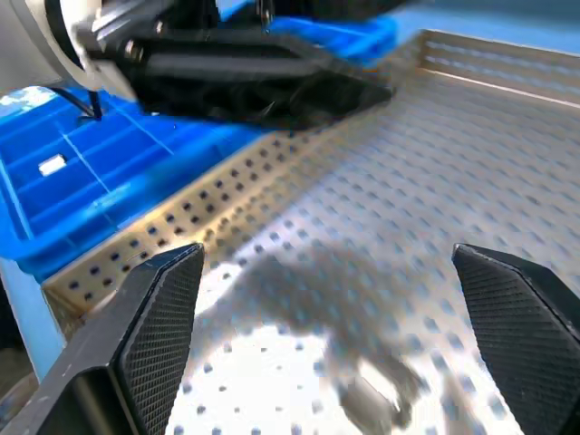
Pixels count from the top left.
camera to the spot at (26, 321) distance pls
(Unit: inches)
9.7 in
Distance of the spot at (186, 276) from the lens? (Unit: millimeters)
90 mm
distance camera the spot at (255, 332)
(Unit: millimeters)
214 mm
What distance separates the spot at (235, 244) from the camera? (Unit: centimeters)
26.3 cm
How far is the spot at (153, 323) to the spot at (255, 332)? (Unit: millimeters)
153 mm
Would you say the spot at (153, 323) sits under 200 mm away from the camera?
yes
